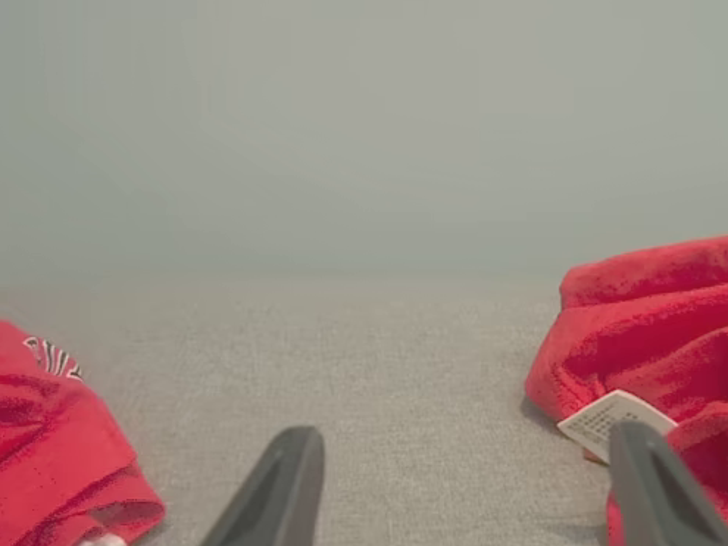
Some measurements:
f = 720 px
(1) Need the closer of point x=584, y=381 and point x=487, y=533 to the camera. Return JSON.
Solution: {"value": "point x=487, y=533"}
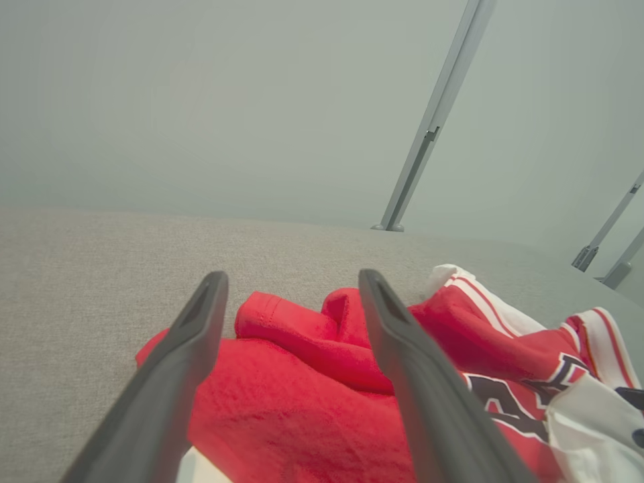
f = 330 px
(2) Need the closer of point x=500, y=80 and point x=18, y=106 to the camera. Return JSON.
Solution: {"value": "point x=18, y=106"}
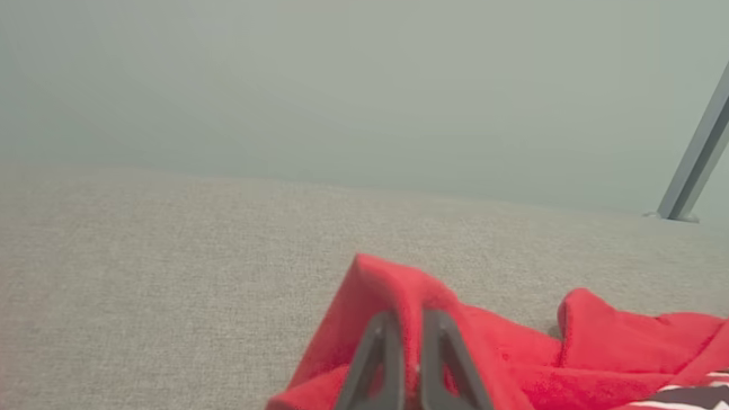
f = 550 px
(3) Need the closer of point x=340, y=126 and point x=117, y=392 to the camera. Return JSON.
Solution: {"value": "point x=117, y=392"}
